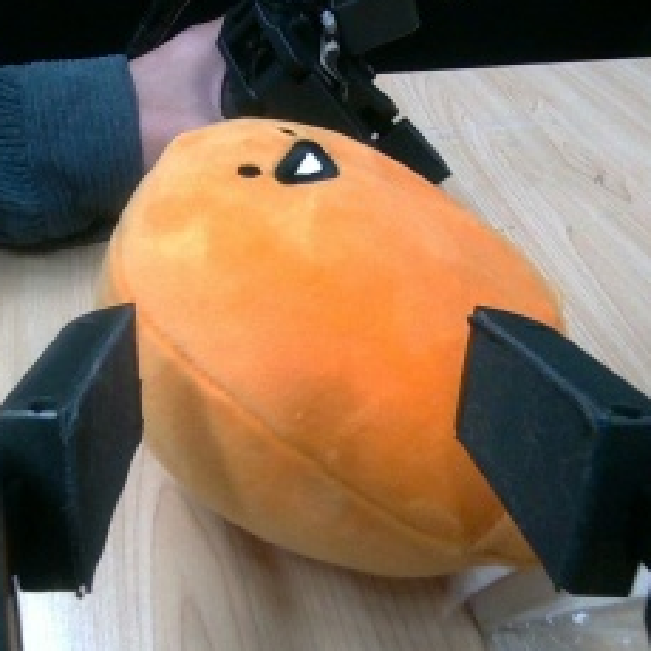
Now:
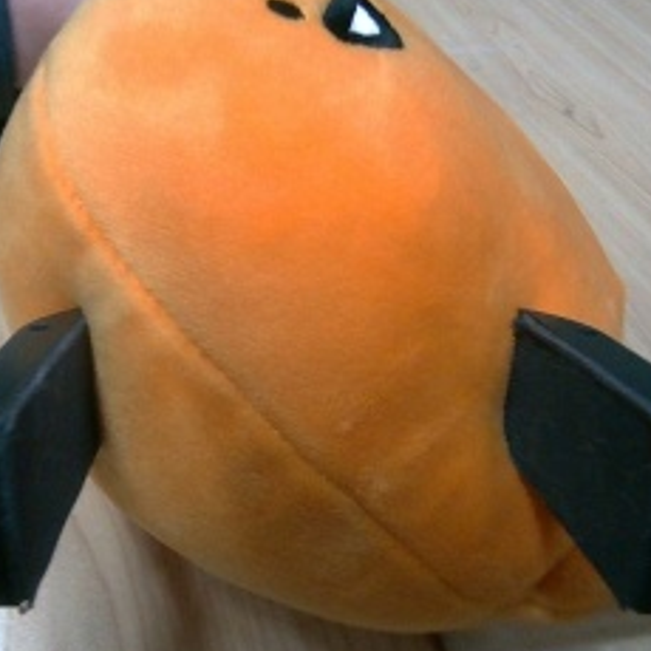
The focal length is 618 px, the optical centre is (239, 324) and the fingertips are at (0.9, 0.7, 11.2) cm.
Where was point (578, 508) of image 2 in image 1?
[523, 496]
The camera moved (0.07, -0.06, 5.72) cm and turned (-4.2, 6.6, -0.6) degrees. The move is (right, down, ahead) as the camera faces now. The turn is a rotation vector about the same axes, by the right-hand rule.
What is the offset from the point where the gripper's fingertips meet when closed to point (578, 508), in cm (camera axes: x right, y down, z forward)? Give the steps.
In image 1: (523, 496)
Lens distortion: small
Corrected for the turn = (523, 496) rotated by (4.2, -6.6, 0.6) degrees = (435, 444)
Parallax in x = 435 - 578 = -143 px
Pixels from centre = 435 - 239 = 196 px
Depth = (focal length * move right - pixels from centre * move ahead) / parallax = (618 * 0.07 - 196 * 5.72) / (-143) = (43.26 - 1121.12) / (-143) = -1077.86 / (-143) = 7.5 cm
Right of the camera = (x - centre x) * depth / focal length = (578 - 239) * 7.5 / 618 = 4.1 cm
Down from the camera = (y - centre y) * depth / focal length = (508 - 324) * 7.5 / 618 = 2.2 cm
Offset = (right, down, depth) - fingertips = (4.1, 2.2, 7.5) - (0.9, 0.7, 11.2) = (3.2, 1.5, -3.7) cm
Is that point where the fingertips would close? maybe
